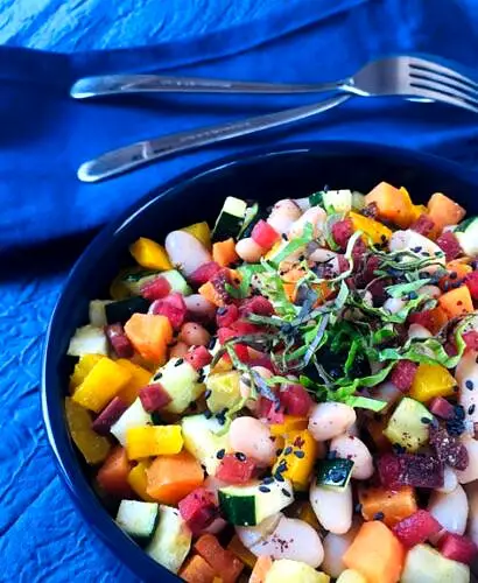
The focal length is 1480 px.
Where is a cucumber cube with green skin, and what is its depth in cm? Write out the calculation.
Position in the image: (409, 425)
Edge pixels: (405, 448), (414, 399)
Span in pixels = sqrt((414 - 405)^2 + (448 - 399)^2) = 50 px
True span ≈ 1.6 cm
Depth = focal length * true span / span in pixels = 1480 * 1.6 / 50 = 47.4 cm
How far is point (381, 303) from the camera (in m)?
0.52
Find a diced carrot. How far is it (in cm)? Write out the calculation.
Position in the image: (387, 504)
Edge pixels: (360, 503), (416, 505)
Span in pixels = sqrt((416 - 360)^2 + (505 - 503)^2) = 56 px
True span ≈ 1.8 cm
Depth = focal length * true span / span in pixels = 1480 * 1.8 / 56 = 47.6 cm
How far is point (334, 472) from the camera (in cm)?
47.4
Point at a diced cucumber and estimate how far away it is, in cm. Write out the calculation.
Position in the image: (254, 501)
Edge pixels: (220, 508), (293, 492)
Span in pixels = sqrt((293 - 220)^2 + (508 - 492)^2) = 75 px
True span ≈ 2.3 cm
Depth = focal length * true span / span in pixels = 1480 * 2.3 / 75 = 45.4 cm
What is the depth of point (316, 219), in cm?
53.7
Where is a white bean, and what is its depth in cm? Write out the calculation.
Position in the image: (332, 507)
Edge pixels: (316, 484), (346, 532)
Span in pixels = sqrt((346 - 316)^2 + (532 - 484)^2) = 57 px
True span ≈ 1.8 cm
Depth = focal length * true span / span in pixels = 1480 * 1.8 / 57 = 46.7 cm
